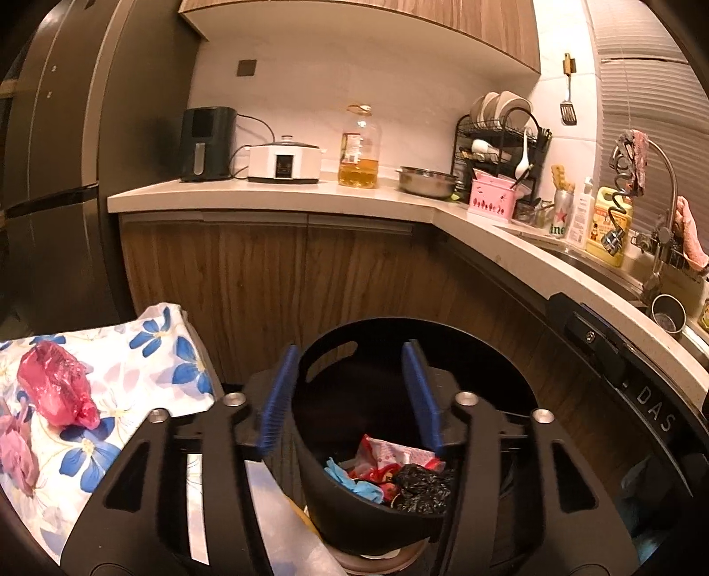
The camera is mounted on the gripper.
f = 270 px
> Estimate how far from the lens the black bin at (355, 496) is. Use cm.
11.5 centimeters
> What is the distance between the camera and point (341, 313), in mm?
826 millimeters
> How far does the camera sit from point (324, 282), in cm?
77.5 centimeters
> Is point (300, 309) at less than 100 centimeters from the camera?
yes
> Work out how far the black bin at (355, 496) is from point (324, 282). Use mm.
675 millimeters
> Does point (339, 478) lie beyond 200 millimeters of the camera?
yes
